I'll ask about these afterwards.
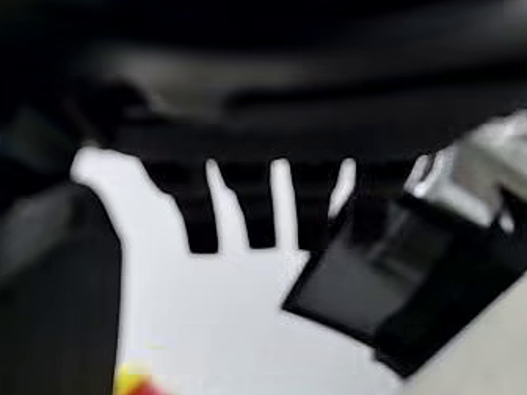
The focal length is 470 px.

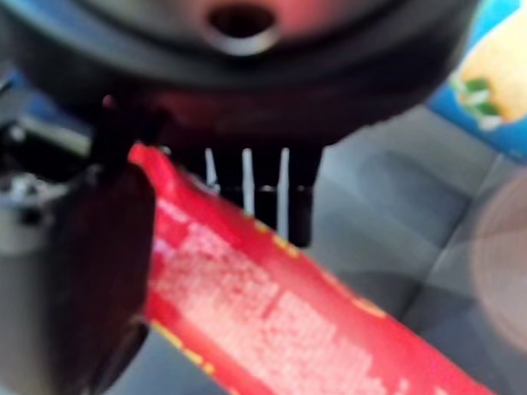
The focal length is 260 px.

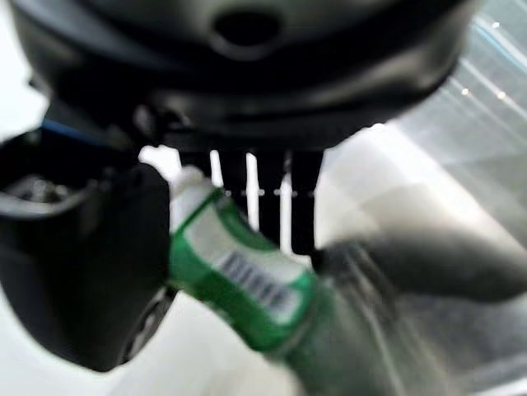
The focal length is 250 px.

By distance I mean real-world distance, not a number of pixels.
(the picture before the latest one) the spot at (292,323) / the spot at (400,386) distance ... 3.8 cm
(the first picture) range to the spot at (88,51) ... 5.4 cm
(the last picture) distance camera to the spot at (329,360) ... 9.3 cm
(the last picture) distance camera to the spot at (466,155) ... 13.3 cm
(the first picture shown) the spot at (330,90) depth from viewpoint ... 5.6 cm
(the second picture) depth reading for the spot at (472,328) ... 14.9 cm
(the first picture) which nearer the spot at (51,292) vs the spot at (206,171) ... the spot at (51,292)
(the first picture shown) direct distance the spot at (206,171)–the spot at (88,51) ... 5.6 cm
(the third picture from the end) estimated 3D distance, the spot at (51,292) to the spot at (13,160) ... 1.8 cm
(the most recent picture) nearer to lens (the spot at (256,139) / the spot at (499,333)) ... the spot at (256,139)
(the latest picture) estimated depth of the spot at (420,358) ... 11.8 cm
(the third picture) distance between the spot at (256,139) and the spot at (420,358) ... 12.8 cm
